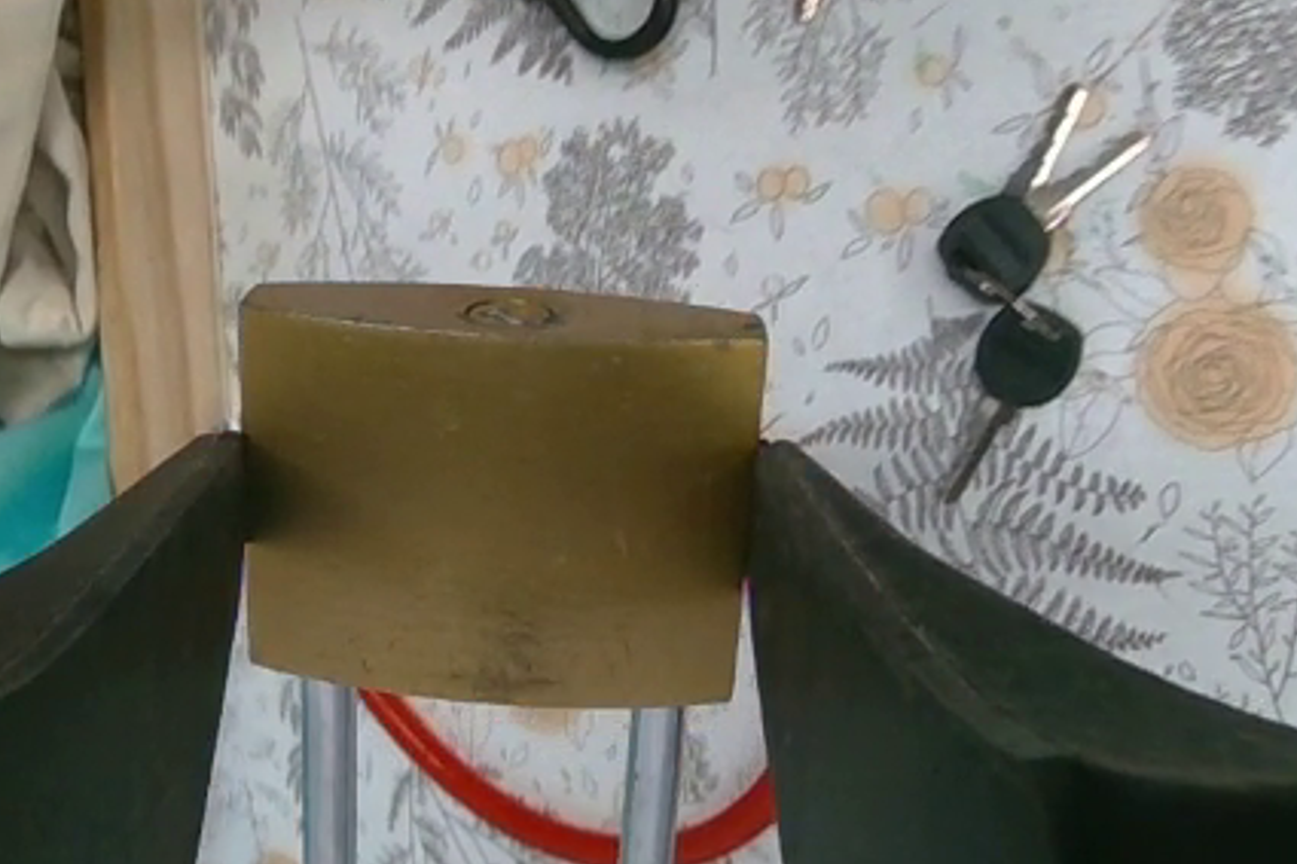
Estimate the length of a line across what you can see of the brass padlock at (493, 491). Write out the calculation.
Real size ~ 4.6 cm
Edges: (481, 702), (506, 290)
Apparent size = sqrt((506 - 481)**2 + (702 - 290)**2) = 413 px
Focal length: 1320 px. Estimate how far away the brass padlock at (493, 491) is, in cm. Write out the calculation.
Distance from the camera = focal length * real size / apparent size = 1320 * 4.6 / 413 = 14.7 cm
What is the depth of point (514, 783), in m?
0.462
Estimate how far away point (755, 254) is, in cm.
41.0
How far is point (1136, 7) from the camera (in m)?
0.351
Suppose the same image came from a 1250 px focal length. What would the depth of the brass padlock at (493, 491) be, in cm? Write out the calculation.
Distance from the camera = focal length * real size / apparent size = 1250 * 4.6 / 413 = 13.9 cm
